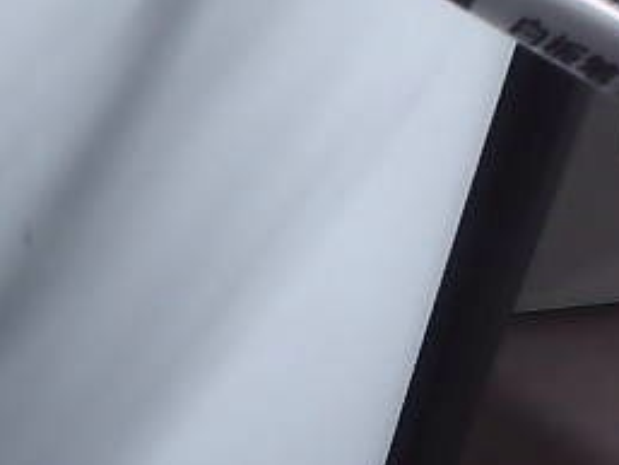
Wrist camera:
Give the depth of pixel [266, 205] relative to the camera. Around 31.7 centimeters.
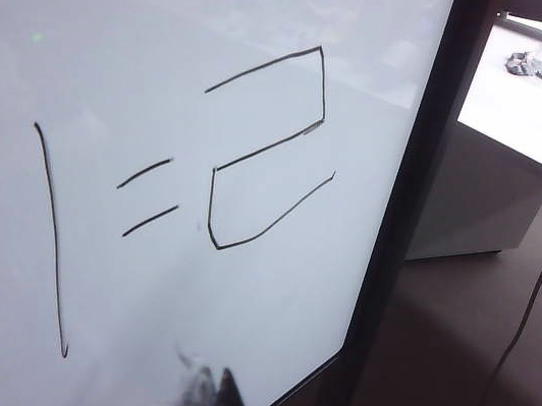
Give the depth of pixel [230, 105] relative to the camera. Around 21.9 centimeters.
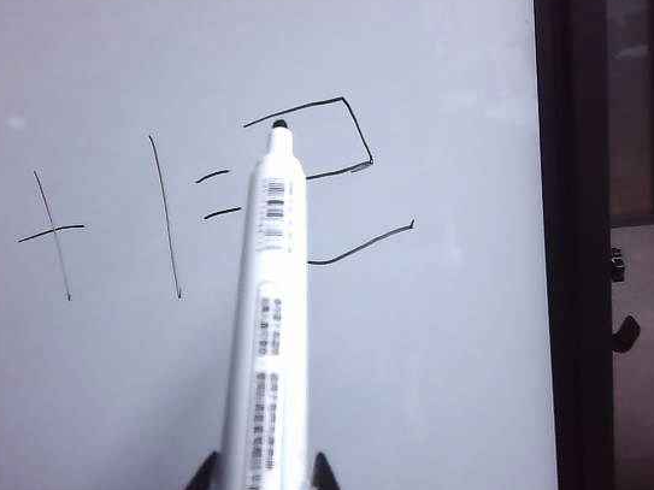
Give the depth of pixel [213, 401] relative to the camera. Around 46.4 centimeters.
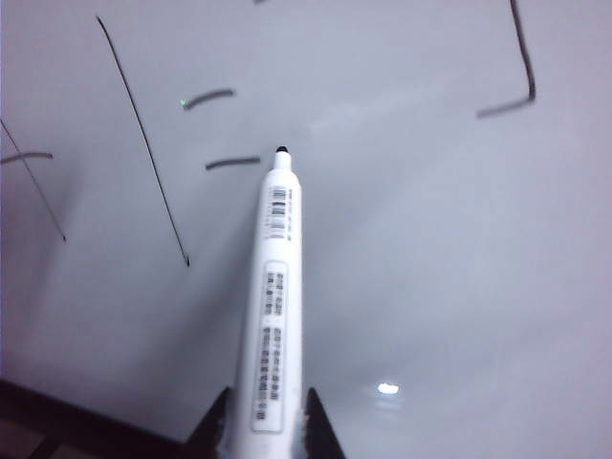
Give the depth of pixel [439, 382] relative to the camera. Around 22.6 centimeters.
